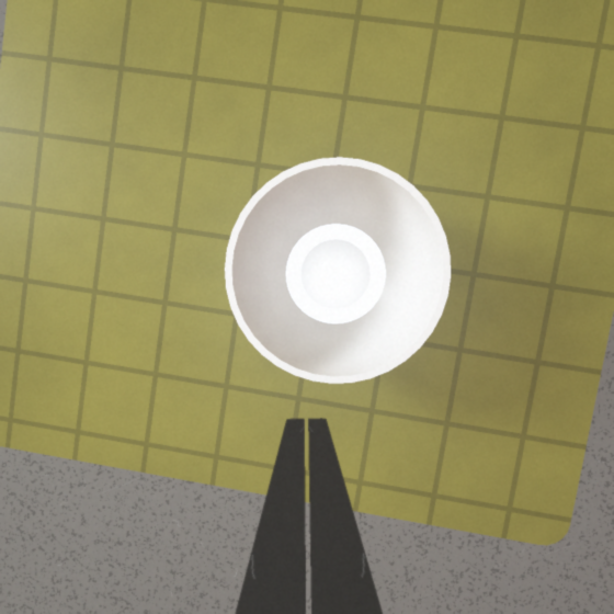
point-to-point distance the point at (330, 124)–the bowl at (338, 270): 76mm
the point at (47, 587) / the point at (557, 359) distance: 314mm
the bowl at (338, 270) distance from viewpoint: 216mm
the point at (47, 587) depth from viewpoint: 241mm
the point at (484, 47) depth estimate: 209mm
